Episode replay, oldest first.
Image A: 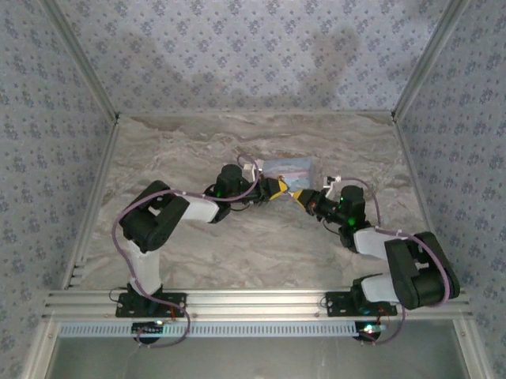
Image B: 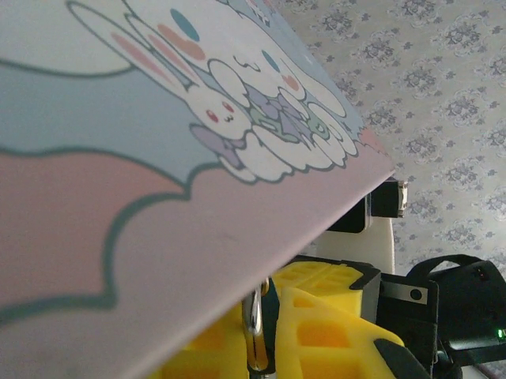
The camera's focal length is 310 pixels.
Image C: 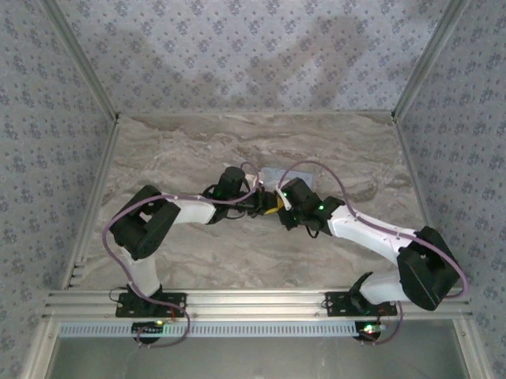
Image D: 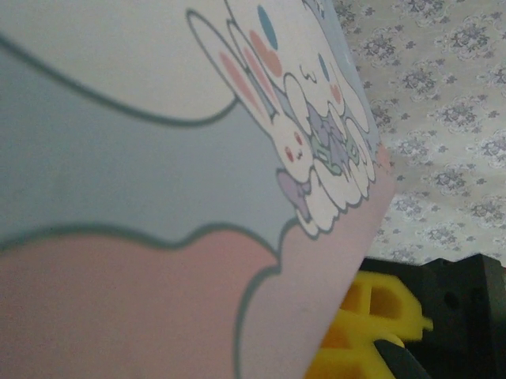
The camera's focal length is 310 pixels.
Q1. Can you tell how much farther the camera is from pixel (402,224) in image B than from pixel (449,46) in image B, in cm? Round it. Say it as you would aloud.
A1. Nine centimetres.

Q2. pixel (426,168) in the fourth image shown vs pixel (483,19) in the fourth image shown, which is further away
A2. Pixel (426,168) in the fourth image shown.

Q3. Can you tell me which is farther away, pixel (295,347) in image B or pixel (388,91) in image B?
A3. Pixel (388,91) in image B.

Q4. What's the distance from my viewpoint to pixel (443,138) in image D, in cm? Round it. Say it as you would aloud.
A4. Fifty-three centimetres.

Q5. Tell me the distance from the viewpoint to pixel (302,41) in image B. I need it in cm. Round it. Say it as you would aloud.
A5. Fifty-six centimetres.

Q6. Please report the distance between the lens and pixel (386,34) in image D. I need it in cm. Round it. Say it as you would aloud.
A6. Fifty-one centimetres.

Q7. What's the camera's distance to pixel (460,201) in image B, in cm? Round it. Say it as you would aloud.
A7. Fifty-six centimetres.

